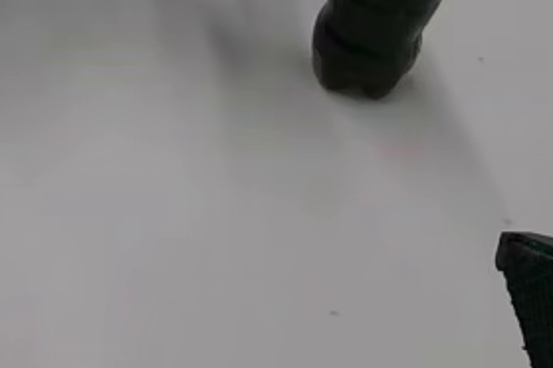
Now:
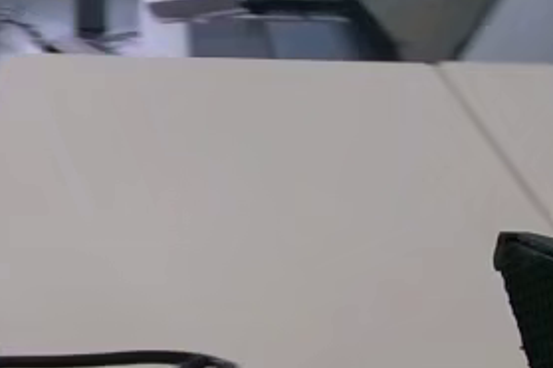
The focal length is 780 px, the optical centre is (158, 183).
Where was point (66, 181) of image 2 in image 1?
out of view
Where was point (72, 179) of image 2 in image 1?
out of view
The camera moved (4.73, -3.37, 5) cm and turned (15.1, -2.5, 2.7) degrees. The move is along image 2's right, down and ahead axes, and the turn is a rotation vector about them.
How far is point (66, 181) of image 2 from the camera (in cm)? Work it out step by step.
In image 1: out of view, so can't triangulate
Depth by eye ≈ 48.7 cm
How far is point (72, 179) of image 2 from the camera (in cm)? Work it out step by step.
In image 1: out of view, so can't triangulate
Depth by eye ≈ 48.9 cm
